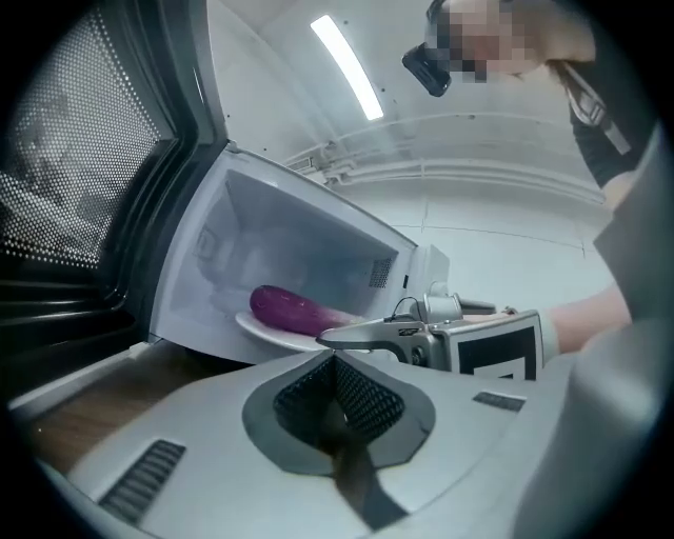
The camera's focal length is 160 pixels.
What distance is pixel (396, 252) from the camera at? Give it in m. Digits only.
0.26
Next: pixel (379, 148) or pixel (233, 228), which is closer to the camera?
pixel (233, 228)
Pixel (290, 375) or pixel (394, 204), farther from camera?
pixel (394, 204)
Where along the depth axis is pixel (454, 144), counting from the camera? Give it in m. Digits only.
1.67
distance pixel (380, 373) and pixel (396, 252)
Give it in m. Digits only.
0.22
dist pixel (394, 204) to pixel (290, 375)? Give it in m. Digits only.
2.73
